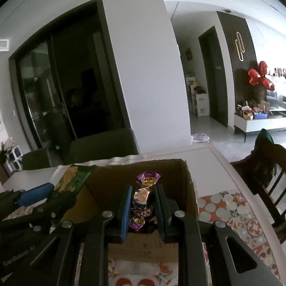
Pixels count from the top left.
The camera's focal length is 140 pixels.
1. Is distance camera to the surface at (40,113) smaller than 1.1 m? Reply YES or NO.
NO
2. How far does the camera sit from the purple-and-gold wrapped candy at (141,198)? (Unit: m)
0.102 m
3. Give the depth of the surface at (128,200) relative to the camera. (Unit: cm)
9.1 cm
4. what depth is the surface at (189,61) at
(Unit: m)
3.325 m
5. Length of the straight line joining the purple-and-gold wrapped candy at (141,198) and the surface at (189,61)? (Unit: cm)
426.9 cm
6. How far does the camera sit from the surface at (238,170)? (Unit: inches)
17.0 in
